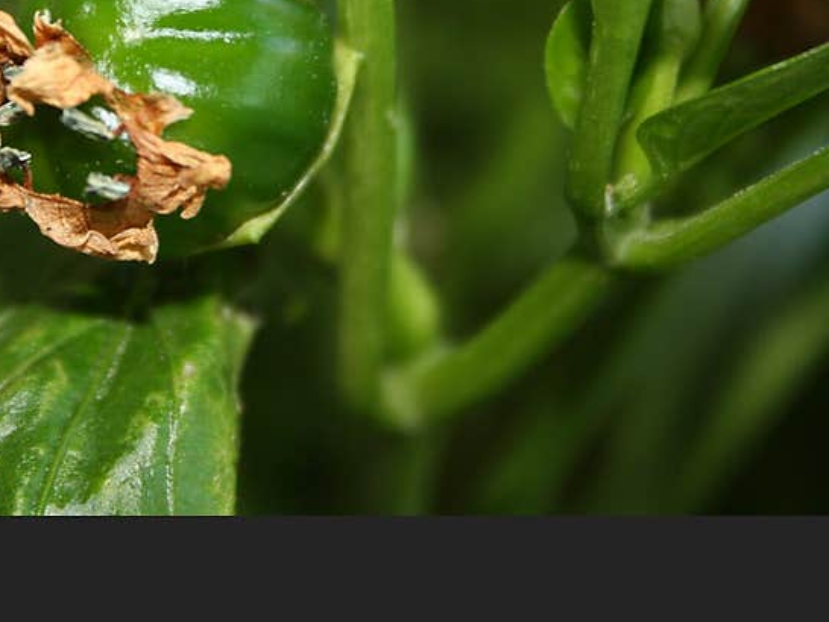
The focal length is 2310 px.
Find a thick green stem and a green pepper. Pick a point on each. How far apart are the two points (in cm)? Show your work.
Thick green stem: at (495, 346), depth ≈ 13.6 cm
Green pepper: at (181, 52), depth ≈ 12.3 cm
Difference in the image plane ≈ 2.5 cm
Depth difference = 13.6 - 12.3 = 1.3 cm
Straight-line distance = √(difference in the image plane² + depth difference²) = √(2.5² + 1.3²) = 2.8 cm
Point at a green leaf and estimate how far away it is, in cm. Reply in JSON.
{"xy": [3, 393], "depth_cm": 13.2}
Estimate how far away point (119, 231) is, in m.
0.127
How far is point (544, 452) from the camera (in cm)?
16.9
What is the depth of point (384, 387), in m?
0.144
